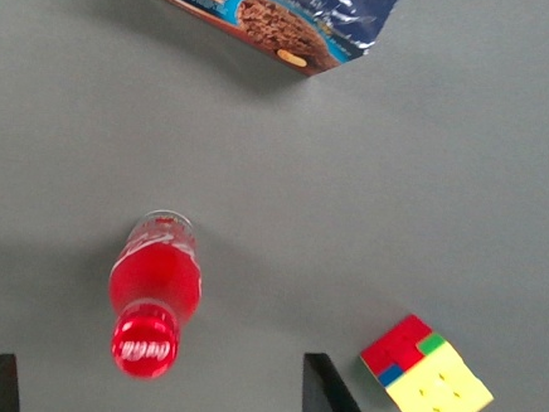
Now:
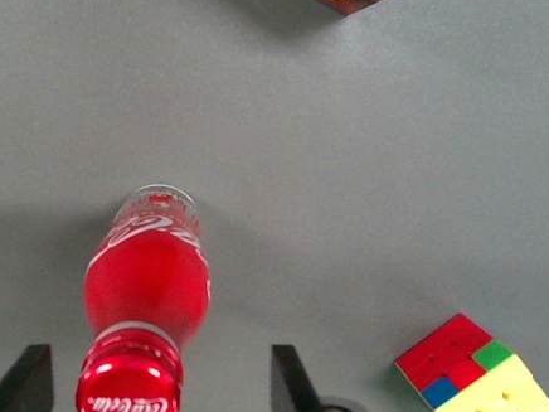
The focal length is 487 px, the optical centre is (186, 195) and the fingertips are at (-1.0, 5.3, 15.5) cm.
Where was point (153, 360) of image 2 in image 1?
[161, 320]
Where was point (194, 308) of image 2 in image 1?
[189, 298]
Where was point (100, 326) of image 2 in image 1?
[122, 306]
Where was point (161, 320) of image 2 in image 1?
[164, 301]
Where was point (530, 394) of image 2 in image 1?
[462, 375]
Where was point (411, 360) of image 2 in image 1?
[371, 353]
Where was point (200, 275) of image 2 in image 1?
[194, 275]
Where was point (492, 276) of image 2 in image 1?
[436, 282]
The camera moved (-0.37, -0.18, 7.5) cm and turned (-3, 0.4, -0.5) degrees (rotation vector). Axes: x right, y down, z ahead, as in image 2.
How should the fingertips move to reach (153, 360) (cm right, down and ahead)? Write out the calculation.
In image 1: (161, 320)
Lens distortion: small
With the camera's turn undone = (161, 320) rotated by (3, -0.4, 0.5) degrees = (157, 293)
Disparity in y = 293 - 360 = -67 px
Pixels from centre = 293 - 195 = 98 px
Depth = (focal length · move down - pixels from centre · move ahead) / disparity = (487 · (-0.18) - 98 · 7.5) / (-67) = (-87.66 - 735) / (-67) = -822.66 / (-67) = 12.3 cm
Right of the camera = (x - centre x) · depth / focal length = (153 - 186) · 12.3 / 487 = -0.8 cm
Down from the camera = (y - centre y) · depth / focal length = (360 - 195) · 12.3 / 487 = 4.2 cm
Offset = (right, down, depth) - fingertips = (-0.8, 4.2, 12.3) - (-1.0, 5.3, 15.5) = (0.2, -1.1, -3.2) cm
Is that point where the fingertips would close? maybe
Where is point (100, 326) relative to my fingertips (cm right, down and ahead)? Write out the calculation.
In image 1: (122, 306)
Lens distortion: small
With the camera's turn undone = (122, 306) rotated by (3, -0.4, 0.5) degrees = (118, 279)
Disparity in y = 279 - 326 = -47 px
Pixels from centre = 279 - 195 = 84 px
Depth = (focal length · move down - pixels from centre · move ahead) / disparity = (487 · (-0.18) - 84 · 7.5) / (-47) = (-87.66 - 630) / (-47) = -717.66 / (-47) = 15.3 cm
Right of the camera = (x - centre x) · depth / focal length = (100 - 186) · 15.3 / 487 = -2.7 cm
Down from the camera = (y - centre y) · depth / focal length = (326 - 195) · 15.3 / 487 = 4.1 cm
Offset = (right, down, depth) - fingertips = (-2.7, 4.1, 15.3) - (-1.0, 5.3, 15.5) = (-1.7, -1.2, -0.2) cm
Is that point where the fingertips would close? maybe
